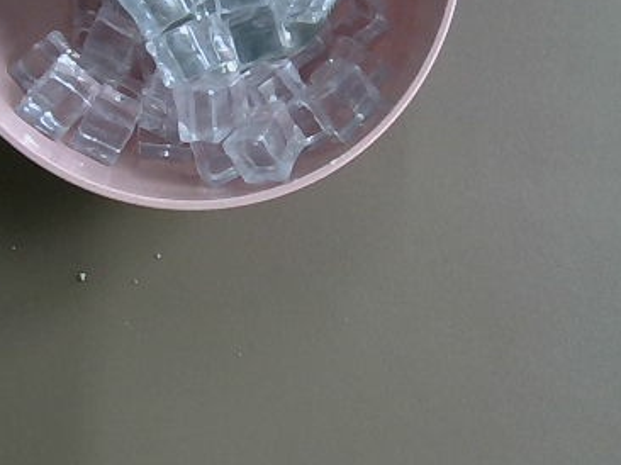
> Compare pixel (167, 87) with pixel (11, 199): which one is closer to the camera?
Pixel (167, 87), by the look of it.
